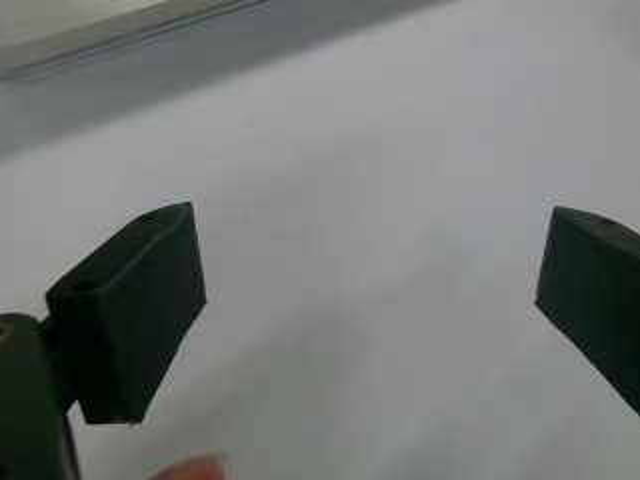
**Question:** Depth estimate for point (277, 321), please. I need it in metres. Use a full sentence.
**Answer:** The camera sees point (277, 321) at a depth of 0.144 metres.

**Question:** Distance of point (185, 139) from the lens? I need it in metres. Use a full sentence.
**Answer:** The depth at point (185, 139) is 0.181 metres.

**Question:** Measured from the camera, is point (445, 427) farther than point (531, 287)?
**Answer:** No

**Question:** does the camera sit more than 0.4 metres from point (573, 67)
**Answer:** No

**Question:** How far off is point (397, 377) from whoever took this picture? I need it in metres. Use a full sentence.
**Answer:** The distance from the camera to point (397, 377) comes out to 0.135 metres.

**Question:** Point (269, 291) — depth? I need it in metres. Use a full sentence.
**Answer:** Relative to the camera, point (269, 291) sits at a depth of 0.149 metres.

